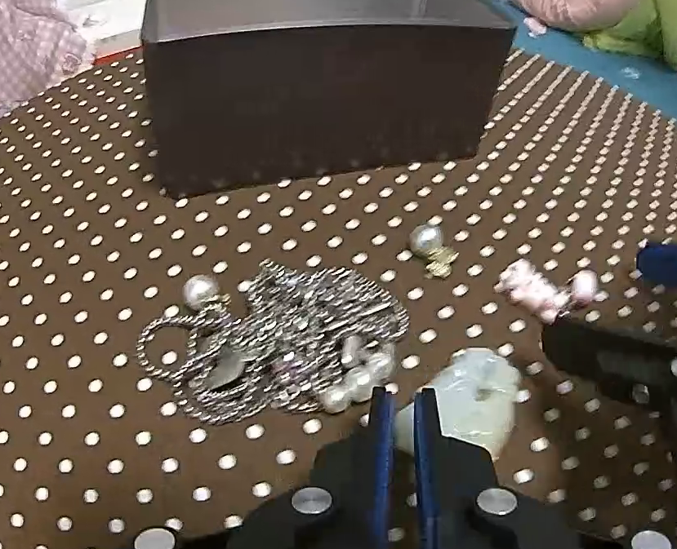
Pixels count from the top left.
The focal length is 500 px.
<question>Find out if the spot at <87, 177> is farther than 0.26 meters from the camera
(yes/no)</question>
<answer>No</answer>
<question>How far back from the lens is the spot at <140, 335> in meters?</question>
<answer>0.150 meters</answer>
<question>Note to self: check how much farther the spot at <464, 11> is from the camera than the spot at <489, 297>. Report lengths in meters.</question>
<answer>0.037 meters</answer>
